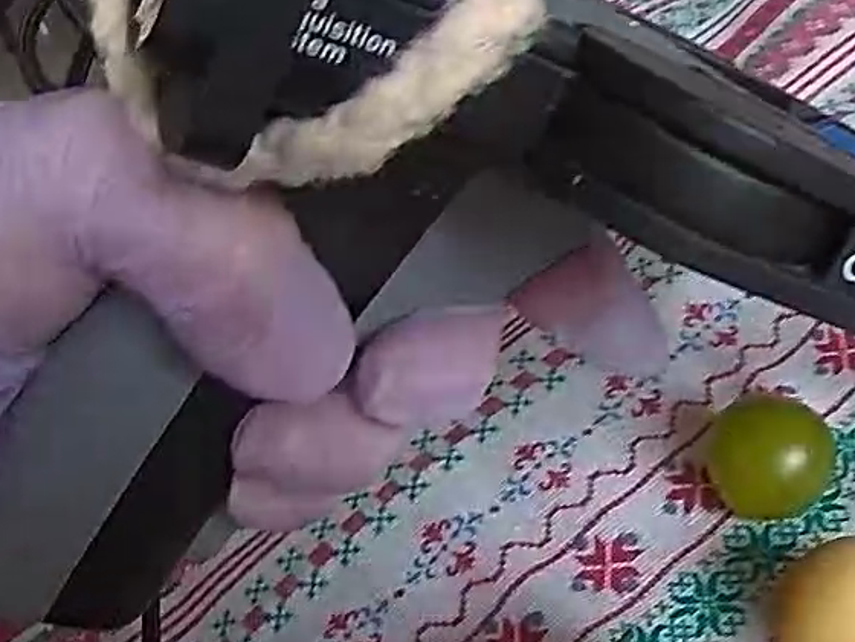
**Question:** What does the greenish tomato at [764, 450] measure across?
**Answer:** 2.8 cm

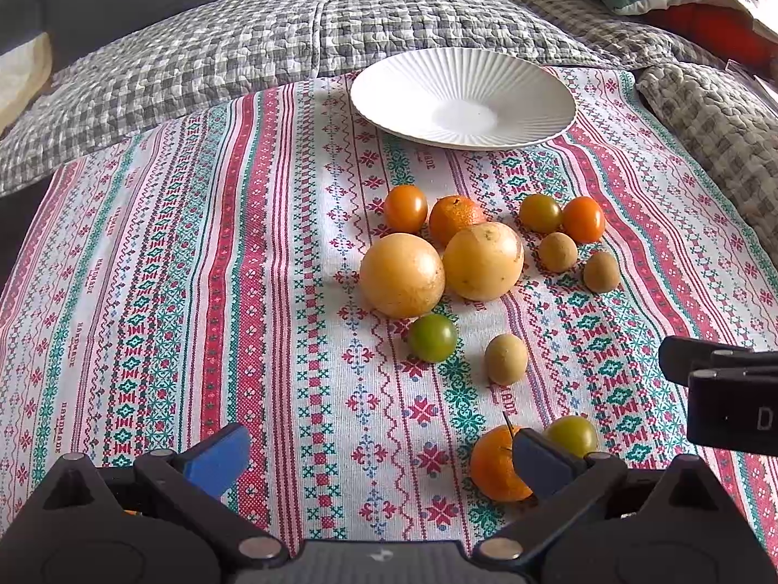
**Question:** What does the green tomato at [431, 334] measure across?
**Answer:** 2.8 cm

